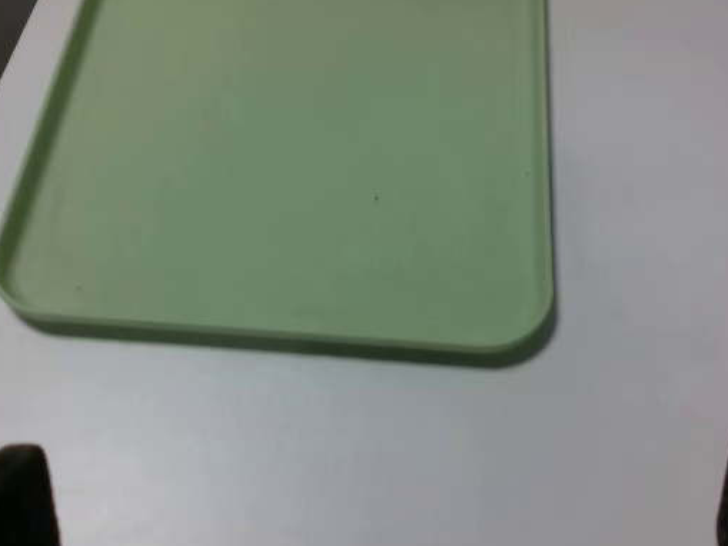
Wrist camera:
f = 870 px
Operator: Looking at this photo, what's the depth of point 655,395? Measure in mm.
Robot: 384 mm
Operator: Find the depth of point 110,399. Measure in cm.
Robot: 38.0 cm
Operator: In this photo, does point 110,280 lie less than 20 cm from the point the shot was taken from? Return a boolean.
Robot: false
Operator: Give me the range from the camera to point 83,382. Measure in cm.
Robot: 38.4 cm
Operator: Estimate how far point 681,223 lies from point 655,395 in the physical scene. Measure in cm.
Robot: 9.7 cm
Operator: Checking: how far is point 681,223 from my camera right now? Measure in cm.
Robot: 43.5 cm
